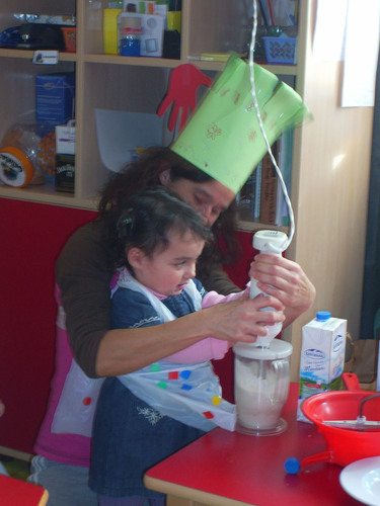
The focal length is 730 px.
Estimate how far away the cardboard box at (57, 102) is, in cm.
232.8
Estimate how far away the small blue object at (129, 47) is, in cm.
203.7
